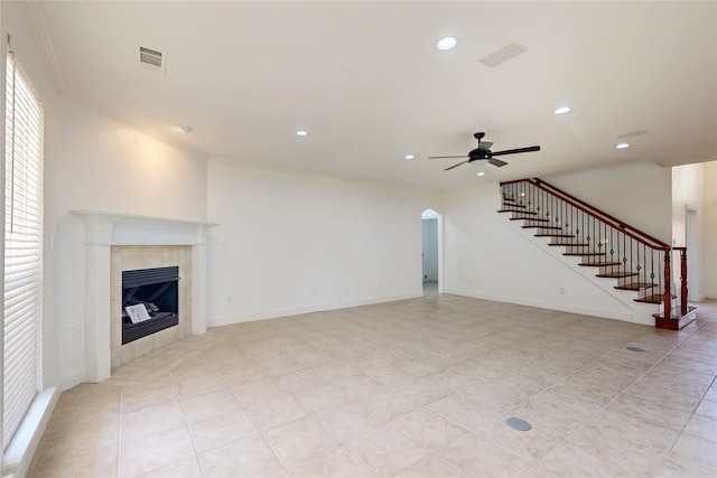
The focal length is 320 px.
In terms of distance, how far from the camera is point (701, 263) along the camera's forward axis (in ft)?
25.6

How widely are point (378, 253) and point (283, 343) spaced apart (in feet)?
11.7

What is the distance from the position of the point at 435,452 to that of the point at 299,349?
243 centimetres

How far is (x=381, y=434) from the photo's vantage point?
2332mm

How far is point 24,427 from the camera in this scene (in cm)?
217

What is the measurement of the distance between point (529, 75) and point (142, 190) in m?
4.49

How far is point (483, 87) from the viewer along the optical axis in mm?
3051

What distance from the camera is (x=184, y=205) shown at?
189 inches

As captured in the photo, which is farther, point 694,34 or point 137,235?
point 137,235

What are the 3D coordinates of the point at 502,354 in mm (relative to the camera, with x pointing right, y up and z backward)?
(1803, -1445, -4012)

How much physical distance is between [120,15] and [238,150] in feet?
9.58

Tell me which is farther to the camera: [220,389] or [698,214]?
[698,214]

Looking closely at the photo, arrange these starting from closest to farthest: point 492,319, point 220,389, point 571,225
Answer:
point 220,389
point 492,319
point 571,225

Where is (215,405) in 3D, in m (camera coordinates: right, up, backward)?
(-1.23, -1.44, -2.76)

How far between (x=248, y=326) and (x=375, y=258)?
3.25m

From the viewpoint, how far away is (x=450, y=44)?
2.37m

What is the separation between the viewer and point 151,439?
2.29 m

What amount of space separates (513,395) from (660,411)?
112cm

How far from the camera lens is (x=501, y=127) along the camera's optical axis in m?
4.04

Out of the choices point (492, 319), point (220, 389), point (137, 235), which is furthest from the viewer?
point (492, 319)

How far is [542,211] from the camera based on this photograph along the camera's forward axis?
7.57 meters

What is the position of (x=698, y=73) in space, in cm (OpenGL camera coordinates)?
(300, 146, -283)

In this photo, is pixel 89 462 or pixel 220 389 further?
pixel 220 389
